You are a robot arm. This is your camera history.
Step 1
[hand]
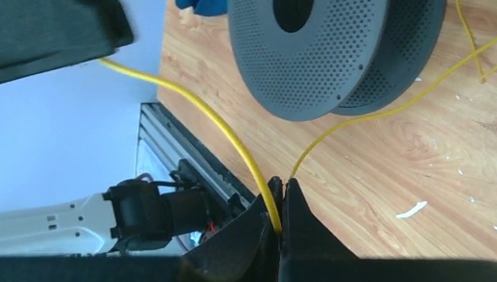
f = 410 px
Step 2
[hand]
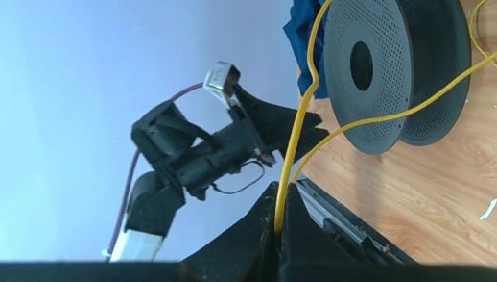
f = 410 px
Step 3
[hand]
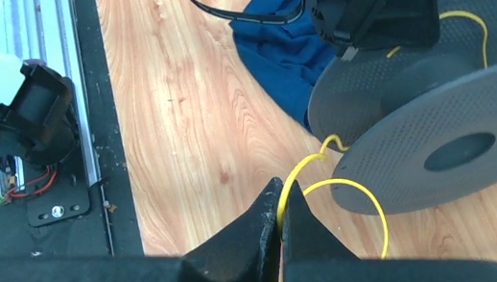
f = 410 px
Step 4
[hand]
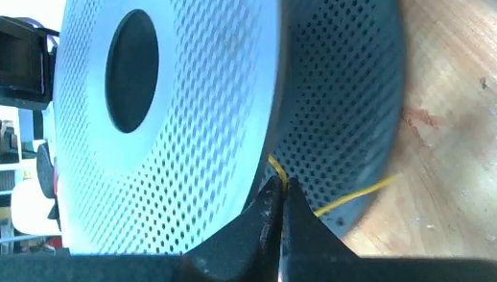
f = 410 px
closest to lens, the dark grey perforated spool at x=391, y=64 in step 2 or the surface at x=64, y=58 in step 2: the dark grey perforated spool at x=391, y=64 in step 2
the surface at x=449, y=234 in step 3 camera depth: 51.6 cm
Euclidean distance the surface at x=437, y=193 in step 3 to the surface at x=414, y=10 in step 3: 17.0 cm
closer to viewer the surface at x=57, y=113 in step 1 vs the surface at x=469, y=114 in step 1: the surface at x=469, y=114 in step 1
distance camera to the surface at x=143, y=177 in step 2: 59.3 cm
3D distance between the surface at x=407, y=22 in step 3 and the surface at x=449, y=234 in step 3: 38.1 cm
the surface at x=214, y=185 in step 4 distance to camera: 14.4 cm
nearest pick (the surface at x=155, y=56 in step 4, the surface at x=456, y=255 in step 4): the surface at x=456, y=255 in step 4
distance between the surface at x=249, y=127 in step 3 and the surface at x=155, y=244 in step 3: 19.4 cm
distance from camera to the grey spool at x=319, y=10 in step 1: 30.2 cm
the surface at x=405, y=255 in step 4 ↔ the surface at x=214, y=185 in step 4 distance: 8.2 cm
